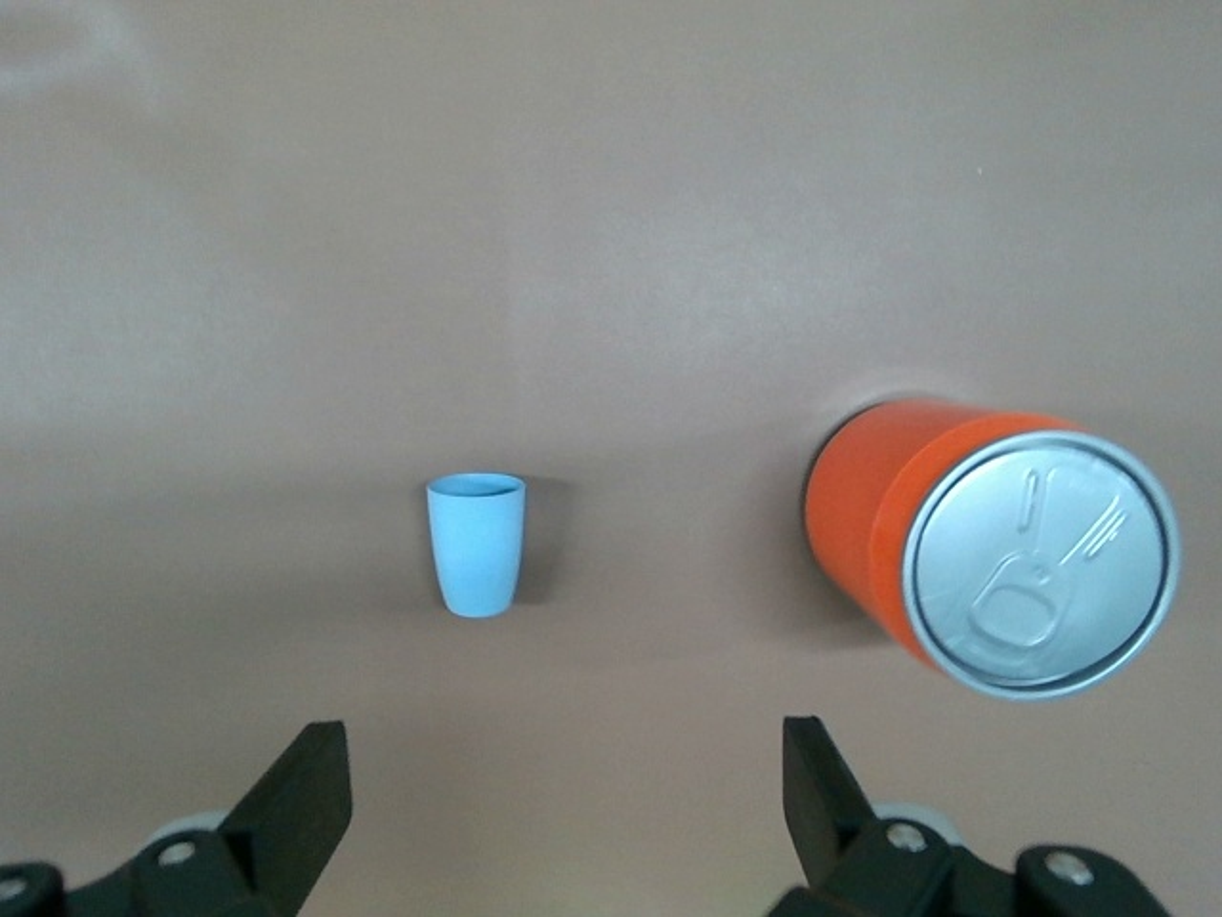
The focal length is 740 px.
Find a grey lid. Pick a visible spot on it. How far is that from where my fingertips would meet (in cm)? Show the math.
Where the fingertips would meet: pixel (567, 730), depth ≈ 16.4 cm
Grey lid: pixel (1041, 554), depth ≈ 43.4 cm
Forward = object depth - fingertip depth = 43.4 - 16.4 = 27.0 cm
Right of the fingertips ≈ 26.3 cm
Down from the fingertips ≈ -0.4 cm
Straight-line distance = √(forward² + right² + down²) = √(27.0² + 26.3² + (-0.4)²) = 37.7 cm
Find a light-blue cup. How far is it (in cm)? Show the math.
Pixel: (478, 511)
Edge pixels: (477, 472), (477, 616)
Size in the image = 616 - 472 = 144 px
True size ≈ 12.0 cm
Distance from the camera = focal length · true size / size in the image = 740 · 12.0 / 144 = 61.7 cm
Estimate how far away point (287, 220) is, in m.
0.61
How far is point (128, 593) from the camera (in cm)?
65.4
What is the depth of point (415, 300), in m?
0.62
